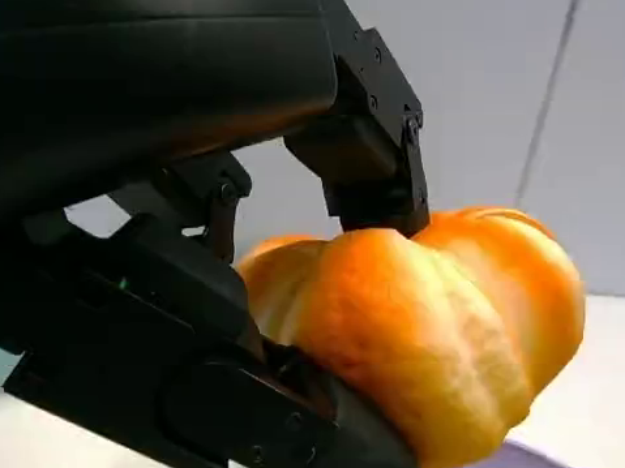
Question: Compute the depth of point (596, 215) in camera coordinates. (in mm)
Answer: It's 414 mm away.

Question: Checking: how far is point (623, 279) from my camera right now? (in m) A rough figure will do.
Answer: It's 0.44 m away.

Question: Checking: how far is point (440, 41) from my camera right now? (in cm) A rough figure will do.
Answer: 36 cm.

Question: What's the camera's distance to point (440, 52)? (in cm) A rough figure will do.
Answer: Around 37 cm.

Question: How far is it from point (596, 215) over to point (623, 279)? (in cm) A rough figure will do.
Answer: Straight line: 8 cm.

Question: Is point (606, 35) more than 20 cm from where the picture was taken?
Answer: Yes.

